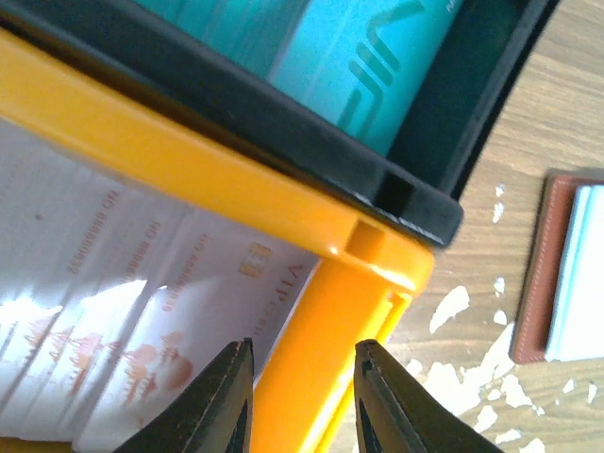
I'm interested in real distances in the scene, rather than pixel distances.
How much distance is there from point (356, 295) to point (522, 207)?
0.398 ft

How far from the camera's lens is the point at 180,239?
11.6cm

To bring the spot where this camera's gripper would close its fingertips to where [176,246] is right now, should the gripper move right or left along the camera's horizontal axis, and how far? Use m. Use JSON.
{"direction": "left", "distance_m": 0.040}

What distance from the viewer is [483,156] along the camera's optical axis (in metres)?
0.171

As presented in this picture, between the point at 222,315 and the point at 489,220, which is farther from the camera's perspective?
the point at 489,220

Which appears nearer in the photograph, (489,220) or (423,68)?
(423,68)

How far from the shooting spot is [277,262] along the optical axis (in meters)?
0.127

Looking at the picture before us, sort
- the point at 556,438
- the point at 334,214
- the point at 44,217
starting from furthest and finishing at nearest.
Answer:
the point at 556,438 → the point at 44,217 → the point at 334,214

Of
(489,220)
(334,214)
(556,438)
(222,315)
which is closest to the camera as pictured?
(334,214)

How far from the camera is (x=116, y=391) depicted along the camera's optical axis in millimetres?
119

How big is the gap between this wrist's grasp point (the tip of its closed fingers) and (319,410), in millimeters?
31

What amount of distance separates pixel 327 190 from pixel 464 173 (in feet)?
0.237

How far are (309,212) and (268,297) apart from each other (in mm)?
69

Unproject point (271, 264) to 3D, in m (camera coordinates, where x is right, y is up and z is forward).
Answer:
(-0.010, -0.012, 0.126)

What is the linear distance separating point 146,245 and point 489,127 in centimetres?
11.6

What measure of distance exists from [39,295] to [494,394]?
22.4 centimetres

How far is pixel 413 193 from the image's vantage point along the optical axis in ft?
0.229

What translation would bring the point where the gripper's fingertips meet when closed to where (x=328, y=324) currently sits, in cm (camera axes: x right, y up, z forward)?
(0.8, 0.4, 2.4)

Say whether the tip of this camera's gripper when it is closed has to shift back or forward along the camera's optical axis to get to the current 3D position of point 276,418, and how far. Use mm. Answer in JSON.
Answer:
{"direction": "forward", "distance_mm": 27}

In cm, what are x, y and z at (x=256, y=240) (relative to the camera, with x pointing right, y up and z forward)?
(-1.5, -0.3, 12.3)

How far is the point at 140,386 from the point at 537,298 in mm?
195

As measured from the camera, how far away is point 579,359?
0.741 ft

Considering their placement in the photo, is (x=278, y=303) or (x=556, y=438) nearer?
(x=278, y=303)

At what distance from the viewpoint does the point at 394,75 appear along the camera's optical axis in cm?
13.3

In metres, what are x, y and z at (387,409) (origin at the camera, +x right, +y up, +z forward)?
(0.016, -0.032, 0.066)

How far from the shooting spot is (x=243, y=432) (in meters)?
0.086

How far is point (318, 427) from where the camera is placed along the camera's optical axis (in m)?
0.117
